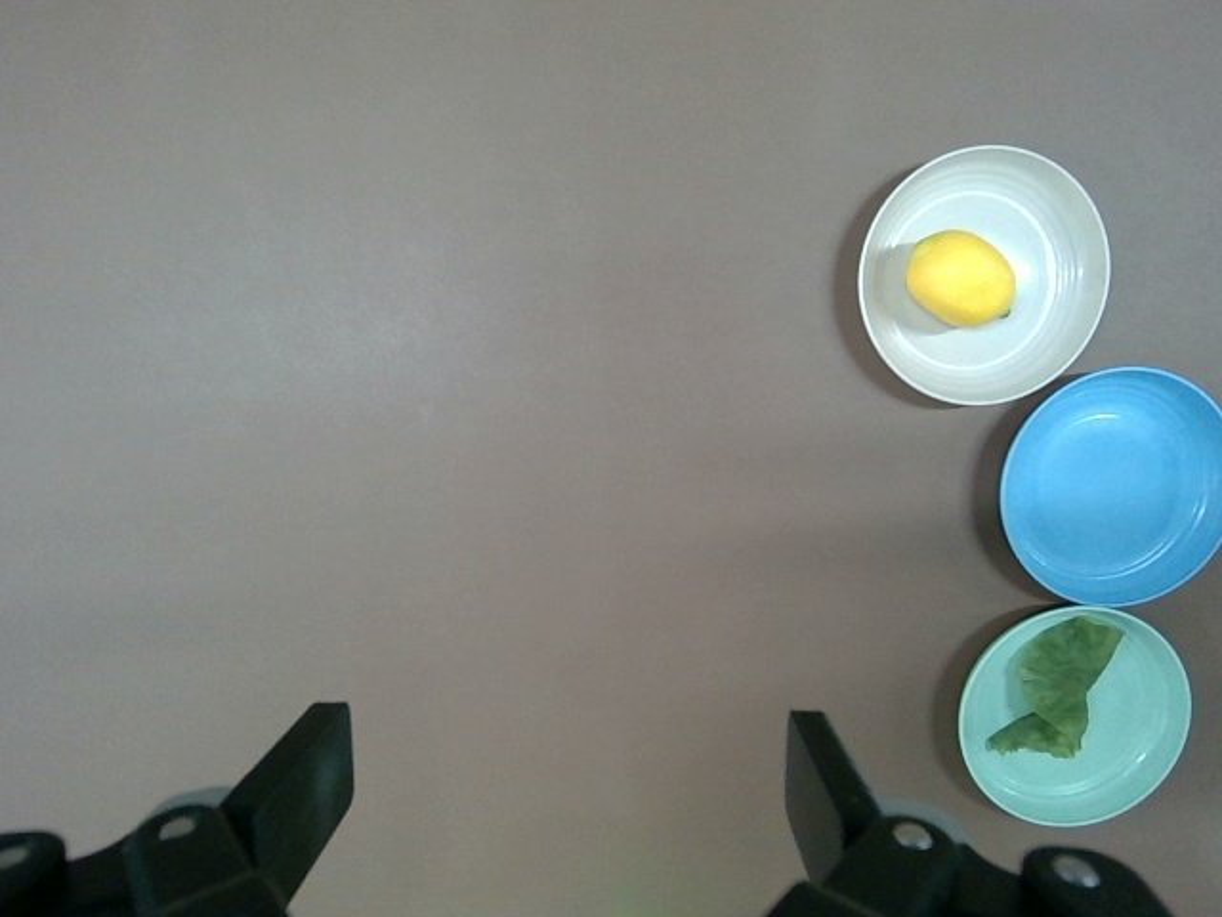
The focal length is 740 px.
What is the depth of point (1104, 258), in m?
0.57
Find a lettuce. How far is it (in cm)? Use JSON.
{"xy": [1054, 686], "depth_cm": 62.8}
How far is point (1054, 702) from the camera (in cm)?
62.9
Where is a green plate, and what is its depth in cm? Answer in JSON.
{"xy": [1144, 755], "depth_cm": 64.4}
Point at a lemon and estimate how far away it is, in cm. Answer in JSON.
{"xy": [957, 279], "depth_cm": 53.3}
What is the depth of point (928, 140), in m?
0.58
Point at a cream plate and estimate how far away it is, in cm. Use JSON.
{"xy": [1058, 337], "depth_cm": 58.5}
